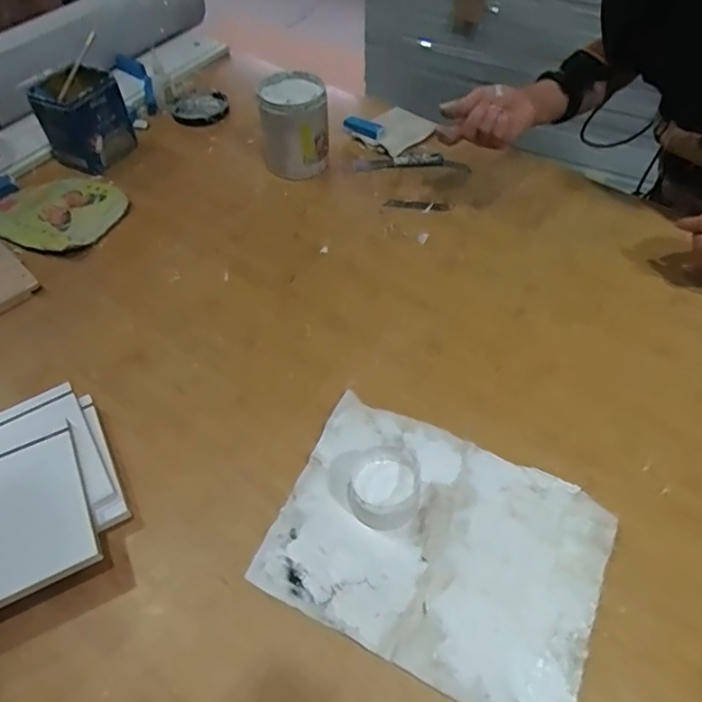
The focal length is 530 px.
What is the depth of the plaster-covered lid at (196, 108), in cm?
92.7
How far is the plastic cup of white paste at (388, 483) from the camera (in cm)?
48.5
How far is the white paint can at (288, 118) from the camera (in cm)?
79.3
